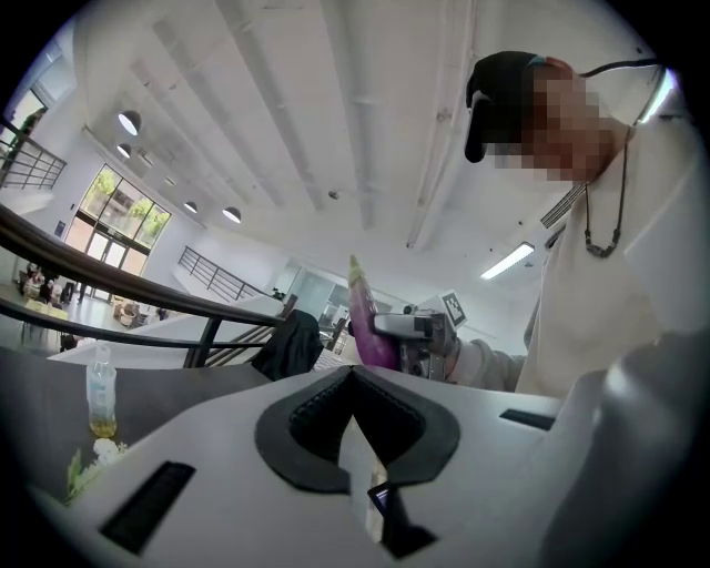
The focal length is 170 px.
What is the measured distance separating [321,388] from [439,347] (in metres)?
0.229

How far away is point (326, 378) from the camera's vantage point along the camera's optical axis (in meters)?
0.091

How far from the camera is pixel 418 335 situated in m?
0.229

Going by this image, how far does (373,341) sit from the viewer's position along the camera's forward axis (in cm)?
21.1

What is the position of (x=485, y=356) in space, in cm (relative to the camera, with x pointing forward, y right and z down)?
(24.2, 23.7, 13.1)

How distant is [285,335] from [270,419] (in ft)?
3.458

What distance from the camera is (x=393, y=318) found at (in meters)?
0.211

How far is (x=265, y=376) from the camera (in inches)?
33.48

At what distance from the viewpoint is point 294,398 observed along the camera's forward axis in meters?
0.066

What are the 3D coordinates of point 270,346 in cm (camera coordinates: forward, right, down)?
(93.2, -50.9, 38.5)

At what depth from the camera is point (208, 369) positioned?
21.69 inches

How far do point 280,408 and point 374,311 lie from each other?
18.0 centimetres

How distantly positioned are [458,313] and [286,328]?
999mm

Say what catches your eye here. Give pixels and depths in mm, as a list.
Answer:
- eggplant [364,314]: 223 mm

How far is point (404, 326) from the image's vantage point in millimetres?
216
